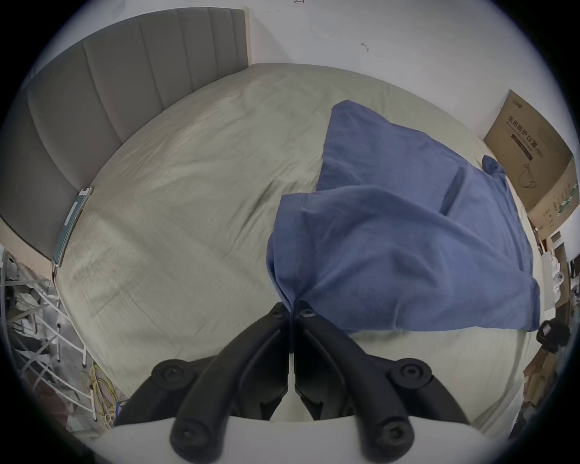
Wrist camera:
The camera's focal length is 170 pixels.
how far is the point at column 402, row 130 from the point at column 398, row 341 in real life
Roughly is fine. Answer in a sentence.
The point at column 402, row 130 lies at a distance from the point at column 398, row 341 of about 14 in.
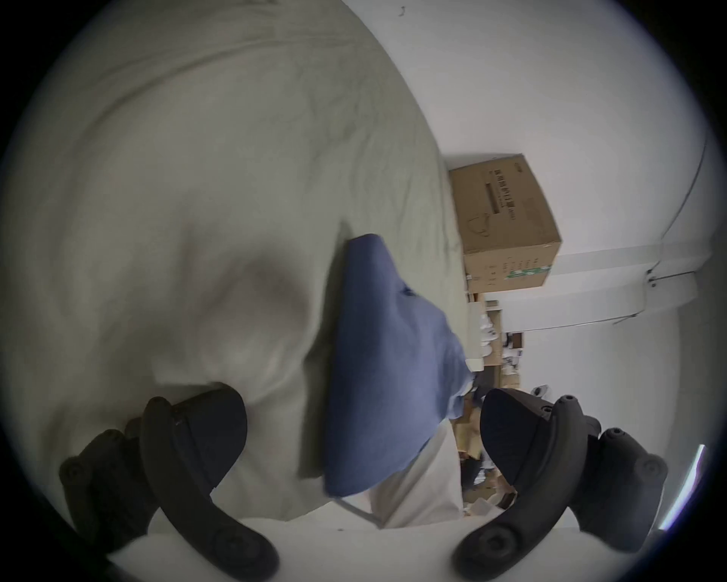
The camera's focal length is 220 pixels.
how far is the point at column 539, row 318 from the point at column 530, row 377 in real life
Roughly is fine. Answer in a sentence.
The point at column 539, row 318 lies at a distance from the point at column 530, row 377 of about 33 in.
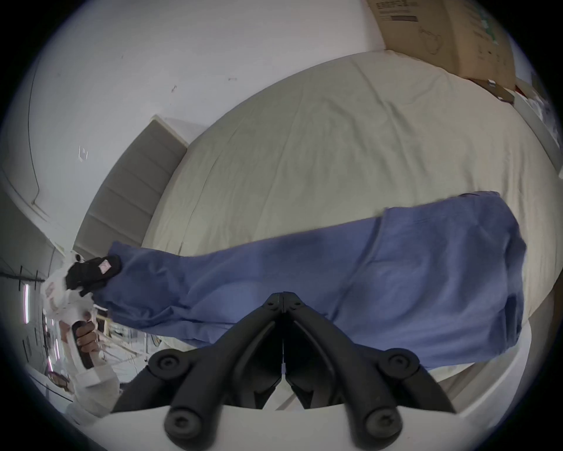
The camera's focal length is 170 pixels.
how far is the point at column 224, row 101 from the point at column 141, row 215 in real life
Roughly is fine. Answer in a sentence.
The point at column 224, row 101 lies at a distance from the point at column 141, row 215 of about 33 in.
